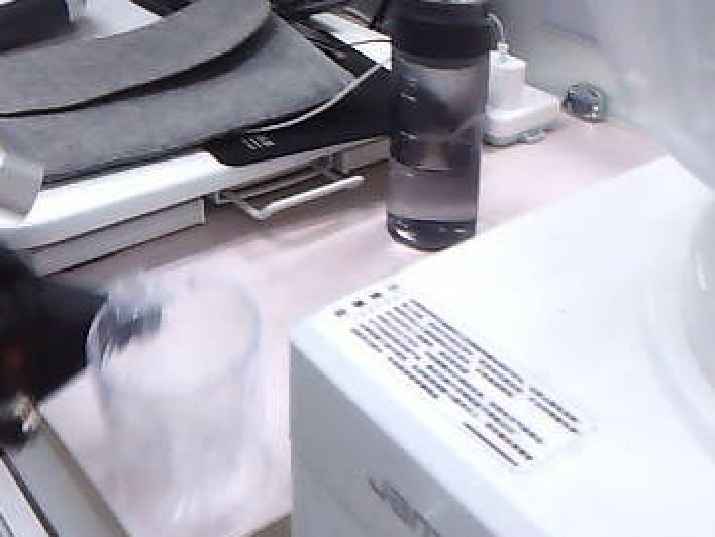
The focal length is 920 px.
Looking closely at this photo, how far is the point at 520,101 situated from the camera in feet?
2.791

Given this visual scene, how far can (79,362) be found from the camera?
17.47 inches

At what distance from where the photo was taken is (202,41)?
790 millimetres

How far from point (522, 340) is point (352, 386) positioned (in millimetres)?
48

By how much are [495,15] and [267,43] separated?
0.298 metres

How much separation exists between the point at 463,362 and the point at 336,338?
0.036m

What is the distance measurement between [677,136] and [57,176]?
52.2 cm

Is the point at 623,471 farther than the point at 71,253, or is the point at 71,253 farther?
the point at 71,253

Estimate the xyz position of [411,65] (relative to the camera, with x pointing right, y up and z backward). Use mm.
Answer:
(36, 138, -619)

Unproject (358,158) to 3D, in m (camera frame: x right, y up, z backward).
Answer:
(0.001, 0.091, -0.757)

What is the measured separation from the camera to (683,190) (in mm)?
323

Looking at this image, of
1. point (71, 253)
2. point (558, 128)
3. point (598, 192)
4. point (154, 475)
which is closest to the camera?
point (598, 192)

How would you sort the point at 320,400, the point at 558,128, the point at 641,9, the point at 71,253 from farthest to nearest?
the point at 558,128, the point at 71,253, the point at 320,400, the point at 641,9

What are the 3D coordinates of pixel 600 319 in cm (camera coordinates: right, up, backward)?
(6.9, -1.5, -25.7)

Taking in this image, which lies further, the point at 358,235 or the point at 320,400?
the point at 358,235

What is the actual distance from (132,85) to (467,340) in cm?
55.9

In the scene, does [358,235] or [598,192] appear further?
[358,235]

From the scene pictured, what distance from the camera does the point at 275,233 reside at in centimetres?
70.2

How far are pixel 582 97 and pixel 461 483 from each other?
74.0cm

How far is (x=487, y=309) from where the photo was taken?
0.858 feet

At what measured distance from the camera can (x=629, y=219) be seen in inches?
11.95

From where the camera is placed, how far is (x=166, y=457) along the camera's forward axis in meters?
0.484

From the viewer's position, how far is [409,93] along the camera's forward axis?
632 mm
